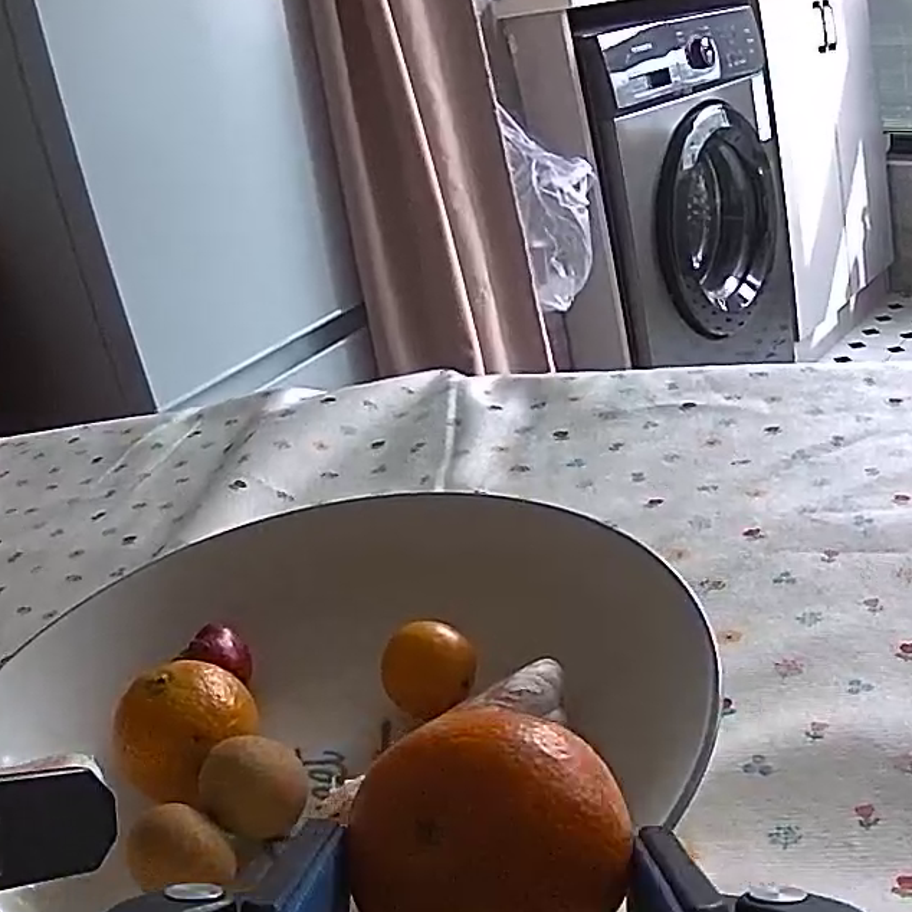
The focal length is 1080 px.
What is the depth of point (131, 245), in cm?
98.9
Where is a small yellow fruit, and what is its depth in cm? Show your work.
Position in the image: (251, 778)
Opposite edges: (200, 770), (306, 802)
Size in pixels = √((306 - 200)² + (802 - 770)²) = 111 px
Actual size ≈ 2.7 cm
Depth = focal length · actual size / size in pixels = 1080 · 2.7 / 111 = 26.3 cm
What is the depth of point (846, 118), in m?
2.224
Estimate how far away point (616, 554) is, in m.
0.285
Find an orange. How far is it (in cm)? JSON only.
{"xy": [491, 823], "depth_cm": 13.0}
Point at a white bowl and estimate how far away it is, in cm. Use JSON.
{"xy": [315, 590], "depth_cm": 32.5}
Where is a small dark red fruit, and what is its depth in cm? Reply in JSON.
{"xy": [219, 642], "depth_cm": 30.2}
